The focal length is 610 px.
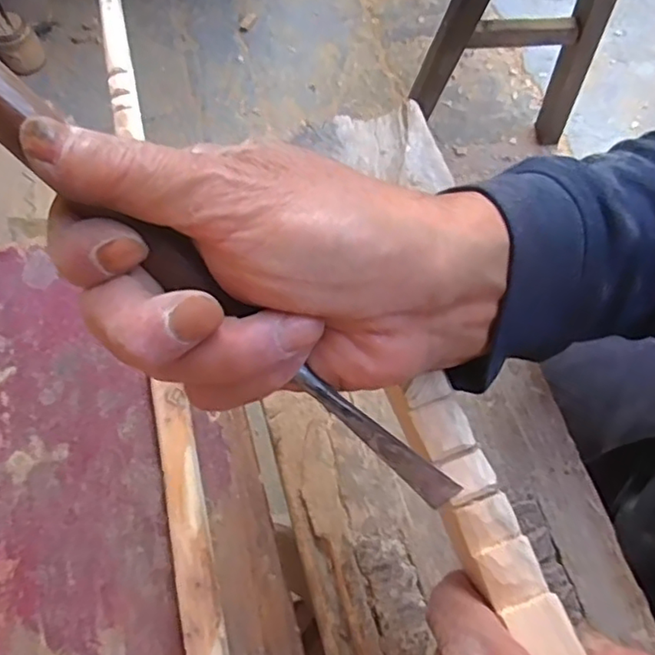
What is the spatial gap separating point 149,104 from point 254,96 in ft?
0.604

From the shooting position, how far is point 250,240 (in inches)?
6.45

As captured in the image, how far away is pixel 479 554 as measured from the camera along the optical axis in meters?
0.218

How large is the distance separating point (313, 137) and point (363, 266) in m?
0.294

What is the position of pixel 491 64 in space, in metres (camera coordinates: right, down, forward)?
(0.295, -0.476, 1.061)

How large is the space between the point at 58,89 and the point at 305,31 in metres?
0.467

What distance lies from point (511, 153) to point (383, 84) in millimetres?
256

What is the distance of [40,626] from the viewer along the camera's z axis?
1.137 feet

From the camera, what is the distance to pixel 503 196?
7.93 inches

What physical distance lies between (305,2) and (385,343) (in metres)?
1.102

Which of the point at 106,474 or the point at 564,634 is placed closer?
the point at 564,634

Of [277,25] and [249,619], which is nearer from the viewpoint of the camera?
[249,619]

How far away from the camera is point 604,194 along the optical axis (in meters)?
0.237

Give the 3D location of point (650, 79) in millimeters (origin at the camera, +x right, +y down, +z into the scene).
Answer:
(580, -449, 1069)

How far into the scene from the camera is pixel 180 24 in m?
1.100

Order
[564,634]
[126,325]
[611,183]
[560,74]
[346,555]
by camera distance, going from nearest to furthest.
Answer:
[126,325] → [564,634] → [611,183] → [346,555] → [560,74]

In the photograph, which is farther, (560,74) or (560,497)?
(560,74)

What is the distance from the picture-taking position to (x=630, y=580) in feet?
1.125

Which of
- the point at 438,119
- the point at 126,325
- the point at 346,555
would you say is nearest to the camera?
the point at 126,325

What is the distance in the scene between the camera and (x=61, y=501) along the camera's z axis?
14.39 inches

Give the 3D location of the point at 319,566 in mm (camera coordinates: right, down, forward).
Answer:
(-5, 129, 350)

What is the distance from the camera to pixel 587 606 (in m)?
0.340

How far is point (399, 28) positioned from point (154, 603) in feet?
3.505
